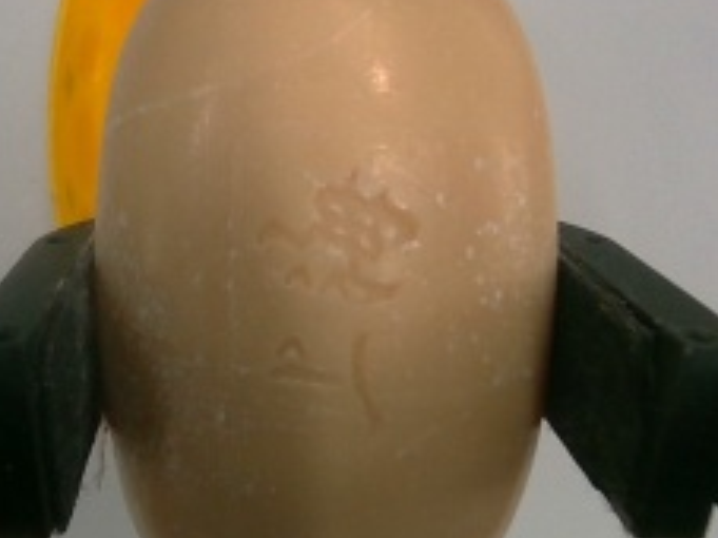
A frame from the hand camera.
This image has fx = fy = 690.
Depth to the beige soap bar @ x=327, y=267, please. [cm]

About 7.2 cm

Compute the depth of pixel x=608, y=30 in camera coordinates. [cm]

About 19.2 cm

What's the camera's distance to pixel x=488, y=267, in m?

About 0.079 m

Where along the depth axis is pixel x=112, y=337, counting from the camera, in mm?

About 80 mm

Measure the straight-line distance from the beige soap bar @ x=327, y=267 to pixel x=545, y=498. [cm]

About 14.3 cm

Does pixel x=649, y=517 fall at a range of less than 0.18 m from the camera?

Yes

